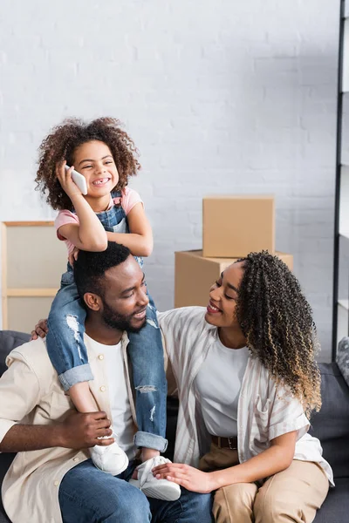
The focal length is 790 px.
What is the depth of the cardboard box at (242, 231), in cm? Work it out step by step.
Edge pixels: (202, 227), (274, 227)
Real size: about 34.3 cm
Apparent size = 274 - 202 = 72 px
Depth = focal length * real size / apparent size = 790 * 34.3 / 72 = 376.3 cm
